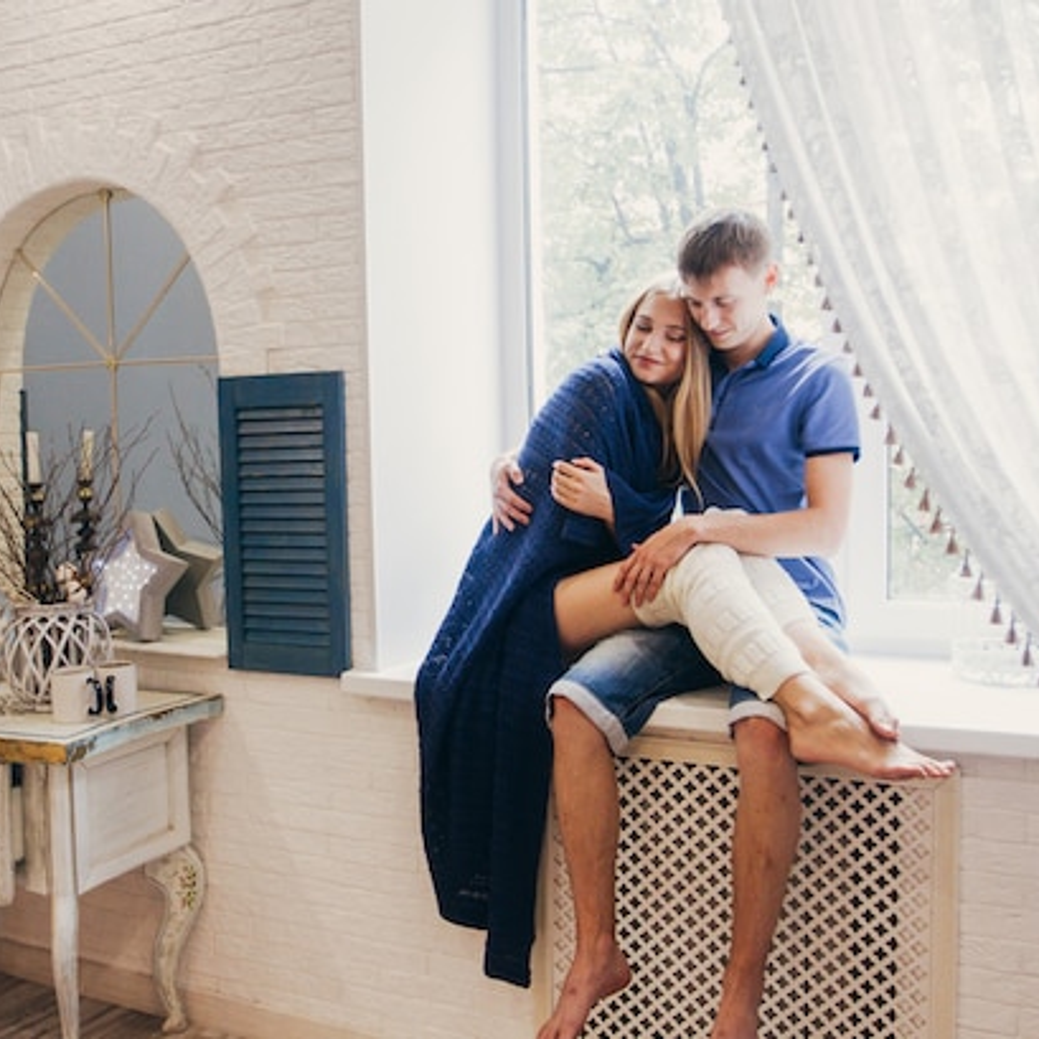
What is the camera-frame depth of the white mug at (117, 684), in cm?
247.1
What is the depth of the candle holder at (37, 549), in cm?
255.3
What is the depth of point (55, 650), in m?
2.508
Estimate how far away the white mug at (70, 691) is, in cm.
241.2
